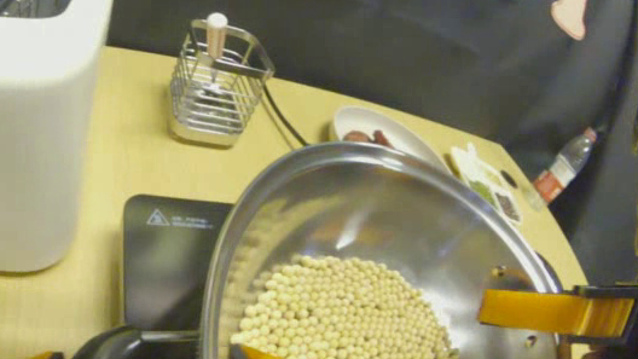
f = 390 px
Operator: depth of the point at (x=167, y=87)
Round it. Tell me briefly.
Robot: Approximately 43 centimetres.
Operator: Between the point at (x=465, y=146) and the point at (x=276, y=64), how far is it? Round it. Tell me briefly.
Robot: Somewhere around 49 centimetres.
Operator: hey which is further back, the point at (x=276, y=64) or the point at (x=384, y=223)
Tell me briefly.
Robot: I think the point at (x=276, y=64).
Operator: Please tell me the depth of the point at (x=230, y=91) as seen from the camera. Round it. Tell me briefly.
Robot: Maybe 35 centimetres.
